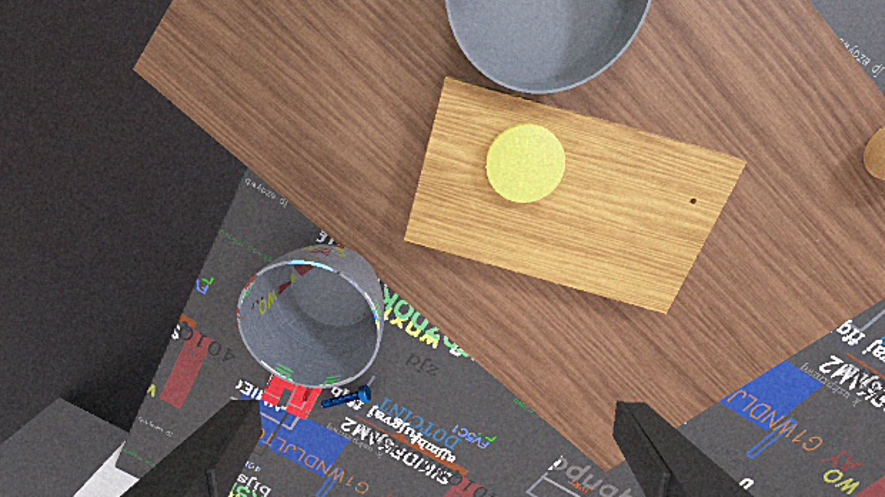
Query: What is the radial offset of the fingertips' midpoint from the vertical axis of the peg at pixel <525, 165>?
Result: 5 cm
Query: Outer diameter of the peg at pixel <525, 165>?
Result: 5 cm
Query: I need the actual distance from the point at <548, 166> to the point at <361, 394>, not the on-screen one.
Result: 26 cm
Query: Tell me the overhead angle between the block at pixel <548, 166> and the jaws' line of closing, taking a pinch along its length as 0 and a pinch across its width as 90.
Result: 15 degrees
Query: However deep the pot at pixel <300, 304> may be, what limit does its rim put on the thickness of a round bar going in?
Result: 10 cm
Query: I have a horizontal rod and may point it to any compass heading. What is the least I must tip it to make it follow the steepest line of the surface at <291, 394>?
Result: 0 degrees
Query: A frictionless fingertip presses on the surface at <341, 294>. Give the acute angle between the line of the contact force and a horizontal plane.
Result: 90 degrees
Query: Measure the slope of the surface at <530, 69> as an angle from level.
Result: 0 degrees
